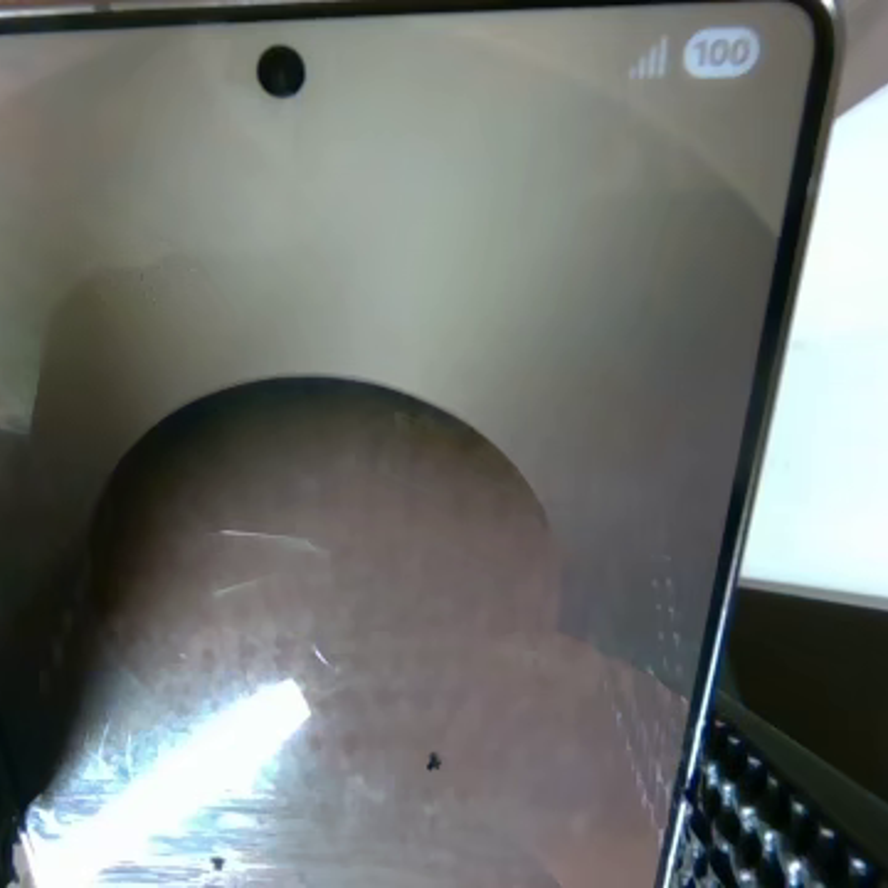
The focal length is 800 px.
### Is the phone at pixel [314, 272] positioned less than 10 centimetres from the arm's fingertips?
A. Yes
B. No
A

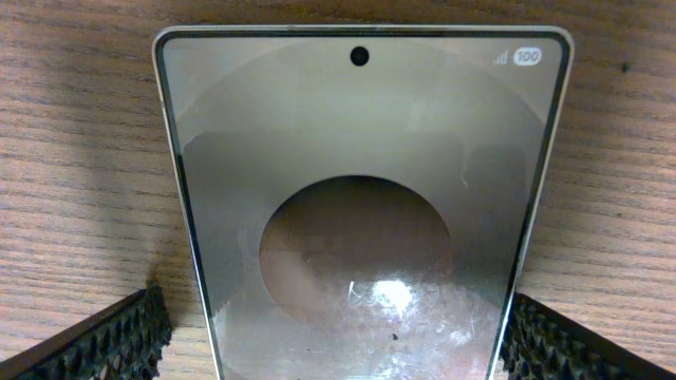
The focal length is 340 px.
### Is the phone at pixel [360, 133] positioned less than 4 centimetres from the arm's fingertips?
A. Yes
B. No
B

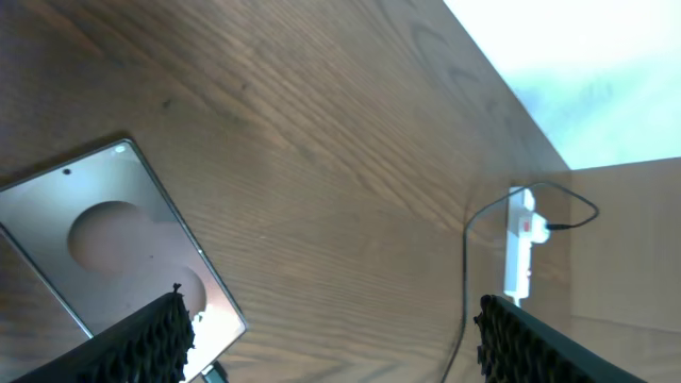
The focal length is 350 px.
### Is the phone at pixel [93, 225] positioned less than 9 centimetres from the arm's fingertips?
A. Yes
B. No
B

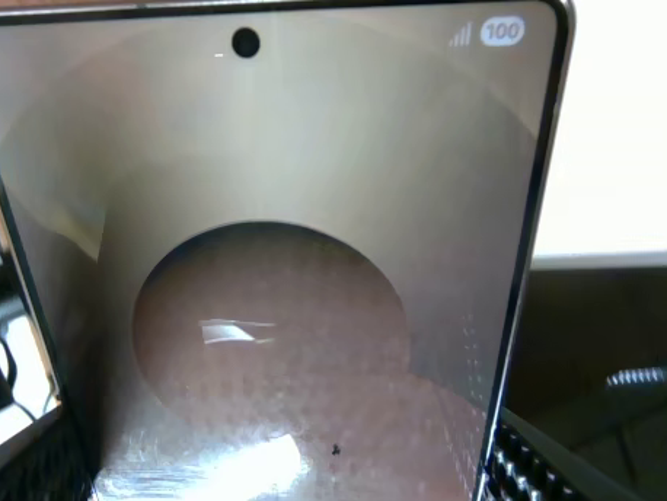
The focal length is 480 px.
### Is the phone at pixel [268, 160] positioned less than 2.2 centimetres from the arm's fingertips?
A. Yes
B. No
B

